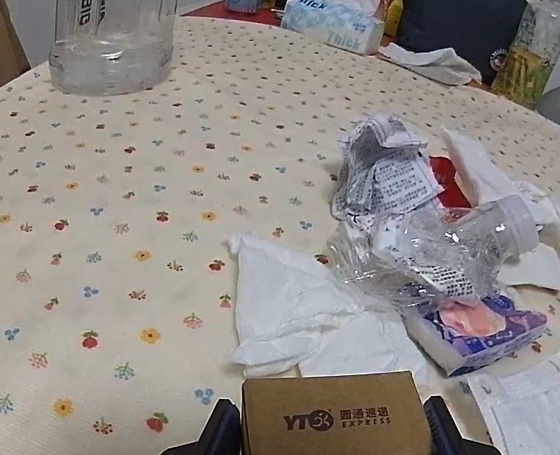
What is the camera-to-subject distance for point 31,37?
115.6cm

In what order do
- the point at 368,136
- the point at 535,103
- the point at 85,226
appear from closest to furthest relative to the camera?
1. the point at 85,226
2. the point at 368,136
3. the point at 535,103

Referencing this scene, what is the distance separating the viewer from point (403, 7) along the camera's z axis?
74.2 cm

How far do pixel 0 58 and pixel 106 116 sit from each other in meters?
0.28

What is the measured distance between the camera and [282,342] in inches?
6.67

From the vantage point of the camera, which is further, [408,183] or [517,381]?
[408,183]

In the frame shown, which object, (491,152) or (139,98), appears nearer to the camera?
(139,98)

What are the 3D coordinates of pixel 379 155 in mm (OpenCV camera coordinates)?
(59, -44, 259)

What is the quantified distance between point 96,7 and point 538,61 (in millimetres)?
644

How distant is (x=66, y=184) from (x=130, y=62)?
16.2 centimetres

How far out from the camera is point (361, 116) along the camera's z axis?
1.364 feet

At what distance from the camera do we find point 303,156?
0.32 m

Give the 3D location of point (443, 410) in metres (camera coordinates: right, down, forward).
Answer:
(0.041, 0.045, 0.099)

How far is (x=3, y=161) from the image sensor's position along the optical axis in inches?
10.23

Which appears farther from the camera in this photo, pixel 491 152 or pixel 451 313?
pixel 491 152

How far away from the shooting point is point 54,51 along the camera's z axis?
0.34 meters

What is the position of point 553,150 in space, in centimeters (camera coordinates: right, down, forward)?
(36.9, -12.0, 52.1)

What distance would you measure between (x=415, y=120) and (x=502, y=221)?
0.870 feet

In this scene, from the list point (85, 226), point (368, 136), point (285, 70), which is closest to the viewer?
point (85, 226)

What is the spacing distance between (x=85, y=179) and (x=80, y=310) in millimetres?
107

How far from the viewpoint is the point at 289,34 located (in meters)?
0.62

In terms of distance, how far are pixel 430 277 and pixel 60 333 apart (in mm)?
164

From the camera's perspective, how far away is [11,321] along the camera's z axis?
0.17 metres
